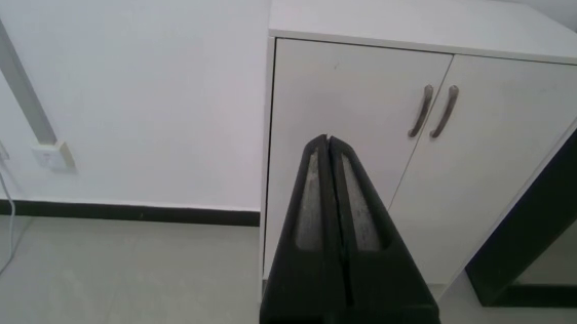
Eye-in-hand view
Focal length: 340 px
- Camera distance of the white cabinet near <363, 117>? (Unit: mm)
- 514 mm.
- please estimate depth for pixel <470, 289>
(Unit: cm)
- 103.3 cm.
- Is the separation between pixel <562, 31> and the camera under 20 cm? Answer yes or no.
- No.
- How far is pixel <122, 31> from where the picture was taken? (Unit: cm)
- 71.5 cm.
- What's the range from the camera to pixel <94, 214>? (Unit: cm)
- 109.0 cm.
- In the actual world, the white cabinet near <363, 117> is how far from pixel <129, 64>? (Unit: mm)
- 555 mm.
